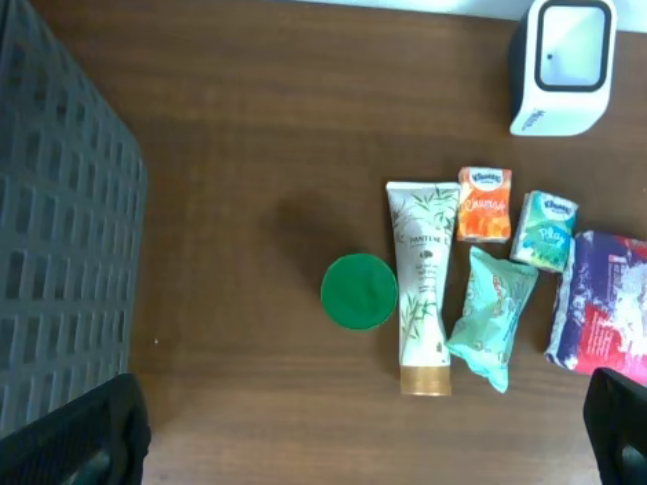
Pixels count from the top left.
Before grasping the grey gridded bin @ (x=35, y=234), does the gripper need to go left? (Y/N)
=> Y
